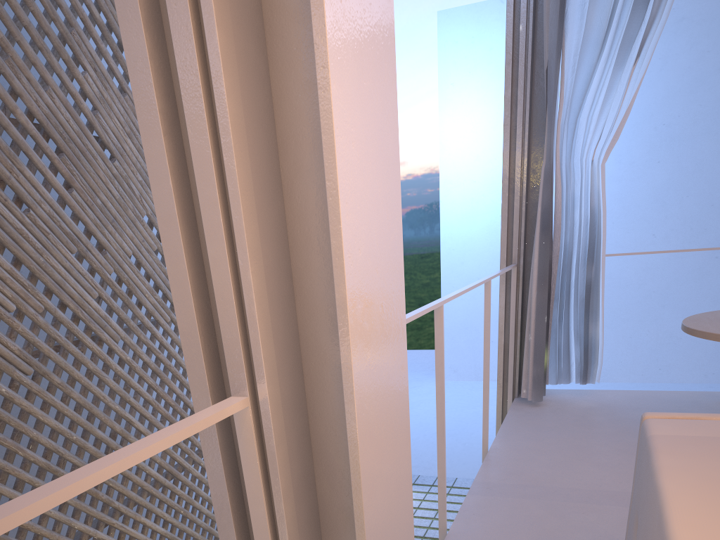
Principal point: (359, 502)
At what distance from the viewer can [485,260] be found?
7822mm

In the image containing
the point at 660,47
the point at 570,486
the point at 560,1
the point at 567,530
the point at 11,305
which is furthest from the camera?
the point at 660,47

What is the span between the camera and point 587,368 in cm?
210

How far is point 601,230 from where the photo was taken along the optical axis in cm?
198

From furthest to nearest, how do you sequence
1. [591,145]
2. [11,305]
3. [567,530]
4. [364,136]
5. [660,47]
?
[660,47]
[11,305]
[591,145]
[567,530]
[364,136]

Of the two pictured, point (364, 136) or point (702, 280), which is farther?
point (702, 280)

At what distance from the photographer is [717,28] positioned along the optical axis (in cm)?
611

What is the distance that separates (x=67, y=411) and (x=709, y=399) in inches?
94.1

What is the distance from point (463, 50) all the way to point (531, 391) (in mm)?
7020

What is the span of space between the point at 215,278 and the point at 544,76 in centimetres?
199

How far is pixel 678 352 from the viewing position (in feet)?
24.5

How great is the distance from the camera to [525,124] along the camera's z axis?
1.89 meters

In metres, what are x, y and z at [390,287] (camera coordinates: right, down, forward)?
(0.03, -0.19, 0.52)

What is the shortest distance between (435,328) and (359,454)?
726mm

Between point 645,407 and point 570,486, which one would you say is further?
point 645,407

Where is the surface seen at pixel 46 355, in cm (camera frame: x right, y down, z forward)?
(-117, -55, 217)

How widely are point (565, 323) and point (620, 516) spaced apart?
1.06 metres

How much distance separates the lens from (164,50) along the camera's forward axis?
0.43 meters

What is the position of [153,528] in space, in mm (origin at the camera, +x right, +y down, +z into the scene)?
(-1012, 126, 2836)

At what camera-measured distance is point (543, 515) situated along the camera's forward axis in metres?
1.32

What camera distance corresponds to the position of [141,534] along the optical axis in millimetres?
2748

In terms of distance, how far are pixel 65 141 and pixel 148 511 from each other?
1583 millimetres
